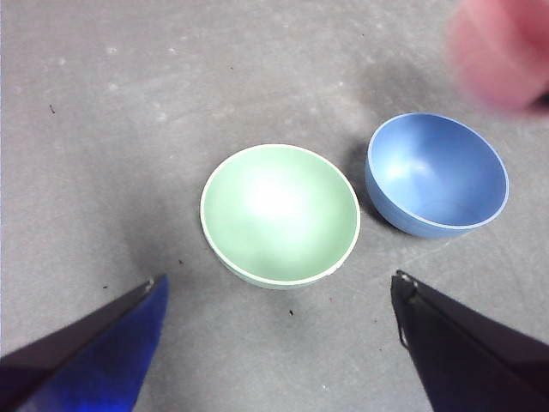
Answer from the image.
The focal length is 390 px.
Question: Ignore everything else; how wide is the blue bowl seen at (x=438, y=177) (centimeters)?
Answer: I'd say 14.5 cm.

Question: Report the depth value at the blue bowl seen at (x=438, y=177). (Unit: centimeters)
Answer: About 47.0 cm.

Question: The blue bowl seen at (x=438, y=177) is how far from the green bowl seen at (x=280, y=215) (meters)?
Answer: Around 0.199 m, point to point.

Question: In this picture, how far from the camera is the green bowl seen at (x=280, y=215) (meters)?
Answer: Estimated at 0.433 m.

